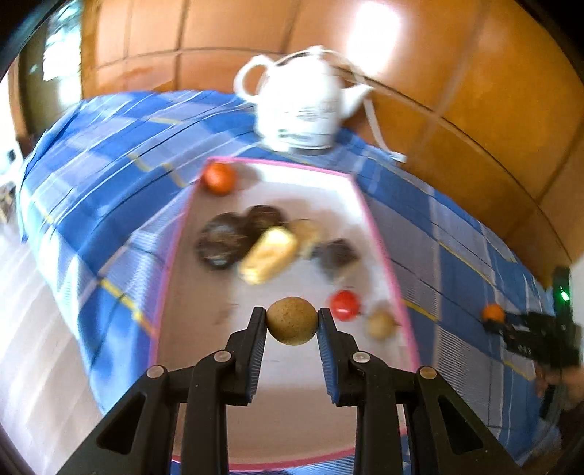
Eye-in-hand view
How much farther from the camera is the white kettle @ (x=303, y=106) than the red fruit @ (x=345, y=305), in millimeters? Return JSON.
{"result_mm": 120}
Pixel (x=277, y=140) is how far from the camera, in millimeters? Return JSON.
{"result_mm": 342}
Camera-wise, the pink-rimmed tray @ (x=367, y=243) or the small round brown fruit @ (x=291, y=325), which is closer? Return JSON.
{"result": "small round brown fruit"}
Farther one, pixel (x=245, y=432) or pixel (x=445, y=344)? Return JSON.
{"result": "pixel (x=445, y=344)"}
